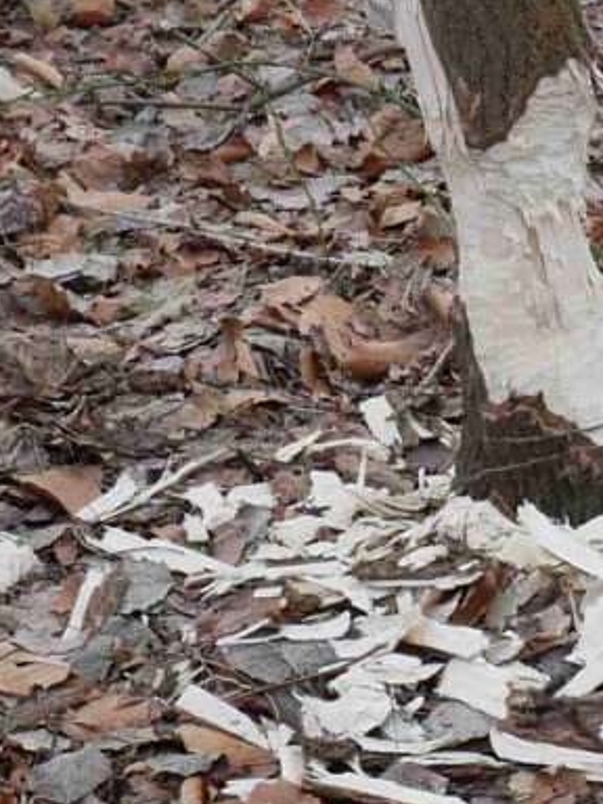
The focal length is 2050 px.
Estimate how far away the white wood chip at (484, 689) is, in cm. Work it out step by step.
Edge pixels: (437, 693), (543, 676)
Actual span ~ 15.8 cm
Span in pixels = sqrt((543 - 437)**2 + (693 - 676)**2) = 107 px
Distance = focal length * actual span / span in pixels = 2050 * 15.8 / 107 = 302.7 cm
